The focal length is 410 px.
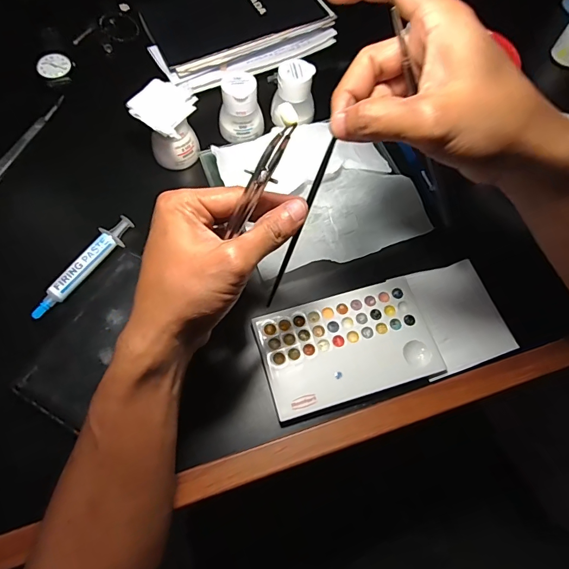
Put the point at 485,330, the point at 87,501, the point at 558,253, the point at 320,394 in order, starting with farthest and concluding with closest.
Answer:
the point at 485,330 > the point at 320,394 > the point at 558,253 > the point at 87,501

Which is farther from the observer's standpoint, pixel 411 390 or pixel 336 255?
pixel 336 255

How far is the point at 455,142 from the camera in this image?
8.47 inches

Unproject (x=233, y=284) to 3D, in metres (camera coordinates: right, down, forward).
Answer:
(-0.030, 0.000, 0.239)

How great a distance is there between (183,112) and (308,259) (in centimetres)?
19.1

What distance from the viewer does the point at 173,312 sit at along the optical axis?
0.236 metres

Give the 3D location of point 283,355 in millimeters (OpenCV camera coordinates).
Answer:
(-1, 62, 356)

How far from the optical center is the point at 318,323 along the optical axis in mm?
370

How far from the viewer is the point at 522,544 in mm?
472

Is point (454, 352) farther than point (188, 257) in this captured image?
Yes

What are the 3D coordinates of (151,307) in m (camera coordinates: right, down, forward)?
(-0.077, 0.013, 0.238)

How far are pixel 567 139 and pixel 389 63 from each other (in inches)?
4.37

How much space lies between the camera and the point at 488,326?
381mm

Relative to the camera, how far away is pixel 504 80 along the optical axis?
21.4 centimetres

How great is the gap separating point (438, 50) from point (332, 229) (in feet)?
0.678

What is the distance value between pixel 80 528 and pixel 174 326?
127 millimetres

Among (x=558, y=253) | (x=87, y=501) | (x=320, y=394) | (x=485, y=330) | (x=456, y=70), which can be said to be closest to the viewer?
(x=456, y=70)

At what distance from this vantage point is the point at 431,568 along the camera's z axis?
506 mm

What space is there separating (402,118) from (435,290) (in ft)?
0.711

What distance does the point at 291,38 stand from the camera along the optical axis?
50.5 cm

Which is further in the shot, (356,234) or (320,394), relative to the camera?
(356,234)

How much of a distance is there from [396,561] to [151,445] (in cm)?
43.1

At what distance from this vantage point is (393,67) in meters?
0.255
